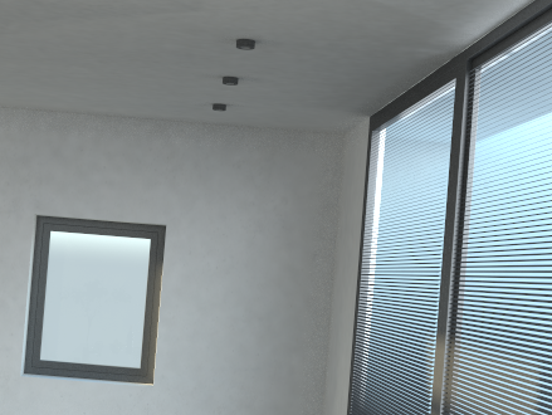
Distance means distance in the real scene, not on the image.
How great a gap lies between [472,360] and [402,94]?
6.58ft

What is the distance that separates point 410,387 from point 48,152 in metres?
3.34

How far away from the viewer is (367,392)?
6.14 metres

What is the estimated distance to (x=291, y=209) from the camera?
7.60m

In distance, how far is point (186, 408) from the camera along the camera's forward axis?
7.45 m

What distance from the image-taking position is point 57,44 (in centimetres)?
517

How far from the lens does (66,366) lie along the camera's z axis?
298 inches

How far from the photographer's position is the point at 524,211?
393 cm

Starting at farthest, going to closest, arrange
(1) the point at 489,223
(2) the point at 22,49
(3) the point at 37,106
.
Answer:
(3) the point at 37,106, (2) the point at 22,49, (1) the point at 489,223

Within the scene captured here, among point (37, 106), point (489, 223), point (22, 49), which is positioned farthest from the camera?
point (37, 106)

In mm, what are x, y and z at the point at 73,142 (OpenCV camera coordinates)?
(-1366, -441, 7465)

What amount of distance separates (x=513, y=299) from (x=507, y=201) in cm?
43

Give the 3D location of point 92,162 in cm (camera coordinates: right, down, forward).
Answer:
(-124, -30, 747)

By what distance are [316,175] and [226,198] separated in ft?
2.04

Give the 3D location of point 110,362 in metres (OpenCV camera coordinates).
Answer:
(-1.14, 1.07, 7.62)

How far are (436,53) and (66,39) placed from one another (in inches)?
64.7

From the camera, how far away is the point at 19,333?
735 cm

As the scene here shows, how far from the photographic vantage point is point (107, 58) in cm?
544

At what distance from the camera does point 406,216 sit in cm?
564

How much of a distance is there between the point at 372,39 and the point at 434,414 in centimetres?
157

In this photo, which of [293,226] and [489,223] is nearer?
[489,223]

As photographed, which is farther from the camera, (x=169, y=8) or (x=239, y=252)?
(x=239, y=252)

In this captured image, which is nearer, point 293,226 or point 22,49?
point 22,49
